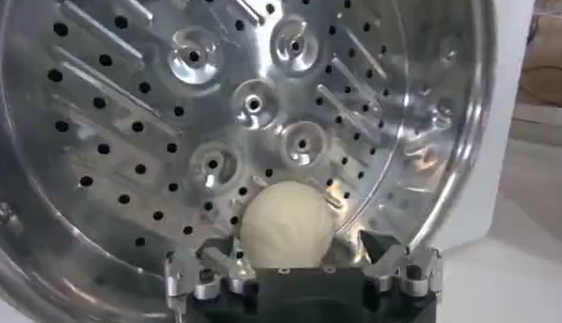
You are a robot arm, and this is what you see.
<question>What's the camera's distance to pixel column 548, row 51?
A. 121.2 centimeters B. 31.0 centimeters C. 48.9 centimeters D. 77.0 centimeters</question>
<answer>A</answer>
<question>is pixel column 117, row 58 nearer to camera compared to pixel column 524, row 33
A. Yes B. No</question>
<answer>A</answer>
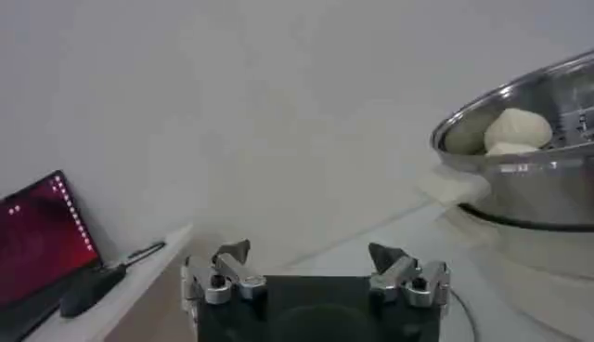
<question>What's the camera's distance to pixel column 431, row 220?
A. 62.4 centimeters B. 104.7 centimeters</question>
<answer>A</answer>
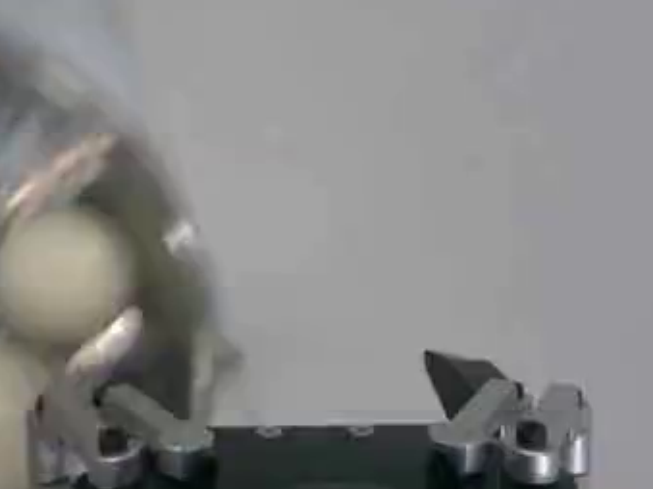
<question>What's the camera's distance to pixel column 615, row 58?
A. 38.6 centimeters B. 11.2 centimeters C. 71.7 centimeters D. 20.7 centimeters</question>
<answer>A</answer>
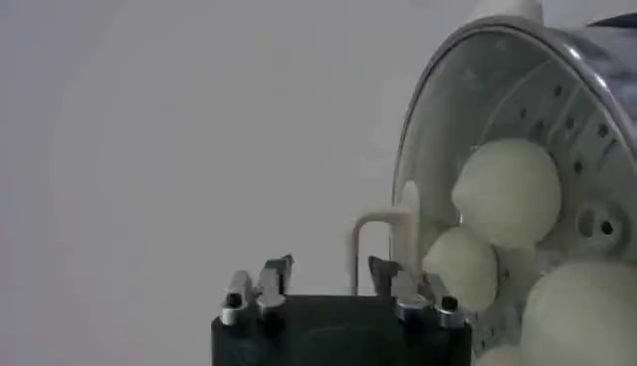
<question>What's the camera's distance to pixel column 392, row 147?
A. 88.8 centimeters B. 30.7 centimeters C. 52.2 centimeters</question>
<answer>C</answer>
